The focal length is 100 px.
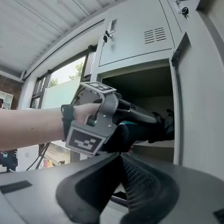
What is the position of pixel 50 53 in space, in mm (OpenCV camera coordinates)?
(-1435, -1278, 1875)

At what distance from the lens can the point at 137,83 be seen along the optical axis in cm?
37.8

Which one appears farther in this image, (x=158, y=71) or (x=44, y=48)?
(x=44, y=48)

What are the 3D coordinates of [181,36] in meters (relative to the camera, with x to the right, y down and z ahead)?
(0.130, -0.142, 0.132)

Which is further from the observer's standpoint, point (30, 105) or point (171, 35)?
point (30, 105)

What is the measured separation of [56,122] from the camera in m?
0.151

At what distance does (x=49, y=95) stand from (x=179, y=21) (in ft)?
8.488

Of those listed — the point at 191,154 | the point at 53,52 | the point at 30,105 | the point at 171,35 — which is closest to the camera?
the point at 191,154

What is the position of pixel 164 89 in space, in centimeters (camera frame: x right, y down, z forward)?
(26.1, -10.8, 44.8)

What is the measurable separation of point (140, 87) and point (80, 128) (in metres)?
0.361

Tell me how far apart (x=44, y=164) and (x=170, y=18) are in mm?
2170

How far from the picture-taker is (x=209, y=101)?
86 mm

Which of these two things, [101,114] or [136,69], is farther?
[136,69]

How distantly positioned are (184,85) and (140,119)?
11.8cm

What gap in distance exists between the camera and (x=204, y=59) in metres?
0.086

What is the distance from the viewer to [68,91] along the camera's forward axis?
1.735 metres

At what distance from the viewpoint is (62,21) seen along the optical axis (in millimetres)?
1301

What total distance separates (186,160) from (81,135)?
0.625 feet

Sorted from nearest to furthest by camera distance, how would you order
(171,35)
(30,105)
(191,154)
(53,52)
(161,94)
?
1. (191,154)
2. (171,35)
3. (161,94)
4. (53,52)
5. (30,105)

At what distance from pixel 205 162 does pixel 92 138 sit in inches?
6.07

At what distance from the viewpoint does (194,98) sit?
135mm

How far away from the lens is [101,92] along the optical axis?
18.5cm

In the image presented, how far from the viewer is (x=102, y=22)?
3.750 ft
